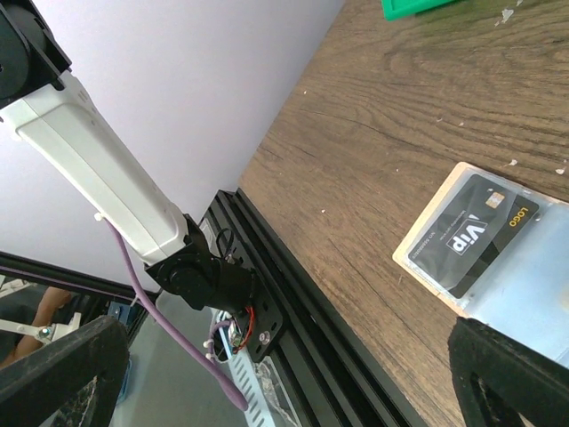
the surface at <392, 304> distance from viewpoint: 30.7 centimetres
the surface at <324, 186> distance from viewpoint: 45.0 centimetres
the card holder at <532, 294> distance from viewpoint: 21.9 centimetres
